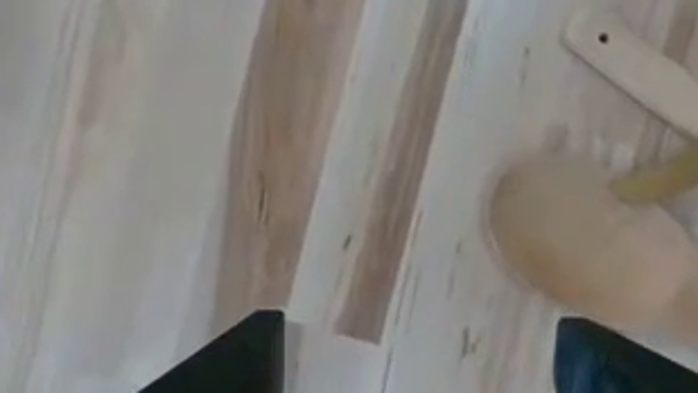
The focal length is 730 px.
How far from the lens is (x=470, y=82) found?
328 mm

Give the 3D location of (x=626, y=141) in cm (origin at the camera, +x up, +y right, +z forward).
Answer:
(2.4, 12.2, 32.3)

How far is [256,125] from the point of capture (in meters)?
0.333

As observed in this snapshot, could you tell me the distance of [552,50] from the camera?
326 mm

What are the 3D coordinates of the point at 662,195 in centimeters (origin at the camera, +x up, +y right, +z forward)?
(0.0, 13.7, 31.7)

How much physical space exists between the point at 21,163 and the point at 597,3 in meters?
0.270

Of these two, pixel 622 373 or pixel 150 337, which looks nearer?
pixel 622 373

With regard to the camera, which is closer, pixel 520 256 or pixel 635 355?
pixel 635 355

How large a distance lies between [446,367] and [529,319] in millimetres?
43

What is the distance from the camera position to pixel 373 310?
32.8cm

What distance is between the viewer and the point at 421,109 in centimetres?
32.9

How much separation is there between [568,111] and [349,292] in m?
0.126

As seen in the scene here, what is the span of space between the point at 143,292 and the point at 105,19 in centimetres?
12.6

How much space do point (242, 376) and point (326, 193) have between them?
249mm

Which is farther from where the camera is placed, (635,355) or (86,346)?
(86,346)

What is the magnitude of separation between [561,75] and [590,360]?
255 mm

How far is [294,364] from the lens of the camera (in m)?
0.330

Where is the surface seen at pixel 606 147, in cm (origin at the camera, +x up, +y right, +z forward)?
(2.1, 11.4, 32.3)

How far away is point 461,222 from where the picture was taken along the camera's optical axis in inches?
12.87

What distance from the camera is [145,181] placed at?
0.335 metres

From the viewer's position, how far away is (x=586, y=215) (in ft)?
1.046
